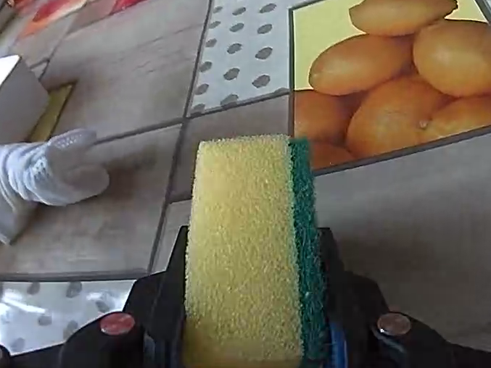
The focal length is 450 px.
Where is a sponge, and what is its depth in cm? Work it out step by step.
Pixel: (254, 282)
Edges: (186, 260), (318, 260)
Apparent size = 318 - 186 = 132 px
Actual size: about 2.8 cm
Depth = focal length * actual size / apparent size = 450 * 2.8 / 132 = 9.5 cm
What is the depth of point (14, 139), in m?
0.267
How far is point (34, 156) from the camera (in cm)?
17.9
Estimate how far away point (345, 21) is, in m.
0.225
